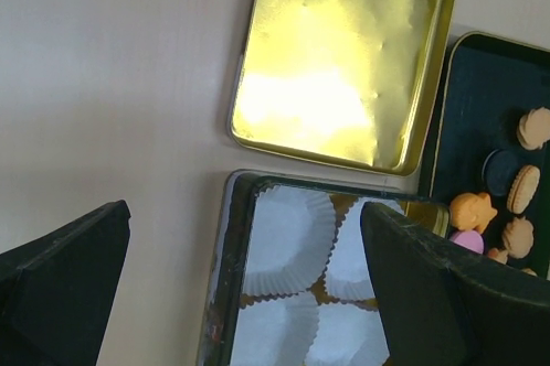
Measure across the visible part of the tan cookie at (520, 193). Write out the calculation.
Real size ≈ 4.8 cm
Edge pixels: (513, 212), (533, 165)
Apparent size = √((533 − 513)² + (212 − 165)²) = 51 px
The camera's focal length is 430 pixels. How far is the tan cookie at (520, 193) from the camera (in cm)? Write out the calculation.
Depth = focal length × real size ÷ apparent size = 430 × 4.8 ÷ 51 = 40.5 cm
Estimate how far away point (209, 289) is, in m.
0.31
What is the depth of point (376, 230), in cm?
13.3
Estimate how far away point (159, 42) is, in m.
0.28
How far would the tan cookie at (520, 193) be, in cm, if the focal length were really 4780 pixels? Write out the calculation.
Depth = focal length × real size ÷ apparent size = 4780 × 4.8 ÷ 51 = 449.9 cm
